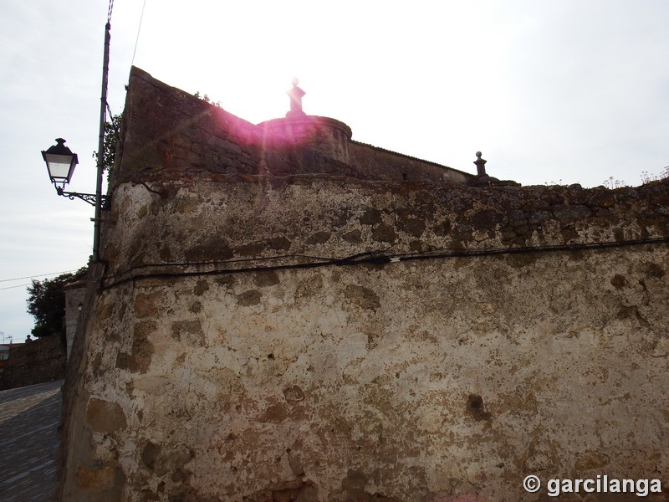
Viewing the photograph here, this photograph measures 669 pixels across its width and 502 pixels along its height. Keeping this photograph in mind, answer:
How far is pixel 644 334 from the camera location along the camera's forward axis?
339cm

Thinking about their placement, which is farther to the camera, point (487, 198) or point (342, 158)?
point (342, 158)

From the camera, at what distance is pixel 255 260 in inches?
129

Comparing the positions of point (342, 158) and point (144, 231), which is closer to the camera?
point (144, 231)

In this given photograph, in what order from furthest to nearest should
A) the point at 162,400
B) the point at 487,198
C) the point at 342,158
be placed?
the point at 342,158 > the point at 487,198 > the point at 162,400

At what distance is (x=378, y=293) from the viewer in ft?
10.8

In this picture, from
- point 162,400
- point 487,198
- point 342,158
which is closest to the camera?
point 162,400

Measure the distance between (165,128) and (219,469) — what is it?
3.19 m

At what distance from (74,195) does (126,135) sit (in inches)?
36.2

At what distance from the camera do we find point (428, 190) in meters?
3.54

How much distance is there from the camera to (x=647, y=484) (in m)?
3.12

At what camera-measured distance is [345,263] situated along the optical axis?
10.9 feet

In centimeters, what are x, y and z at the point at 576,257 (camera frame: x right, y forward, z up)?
(188, 349, -5)

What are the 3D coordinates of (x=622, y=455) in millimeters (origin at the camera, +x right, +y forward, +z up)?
(2032, 3162, -1442)

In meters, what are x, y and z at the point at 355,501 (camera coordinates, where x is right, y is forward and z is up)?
(0.14, 2.95, -1.65)

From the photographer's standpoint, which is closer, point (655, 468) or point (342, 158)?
point (655, 468)

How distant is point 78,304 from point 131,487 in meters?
15.5

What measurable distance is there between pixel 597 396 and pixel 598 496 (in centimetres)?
66

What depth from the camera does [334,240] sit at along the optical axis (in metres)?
3.38

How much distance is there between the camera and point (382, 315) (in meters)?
3.27

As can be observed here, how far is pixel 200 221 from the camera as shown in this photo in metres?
3.36

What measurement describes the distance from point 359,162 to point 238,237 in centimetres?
1076

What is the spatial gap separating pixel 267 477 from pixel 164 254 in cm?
169
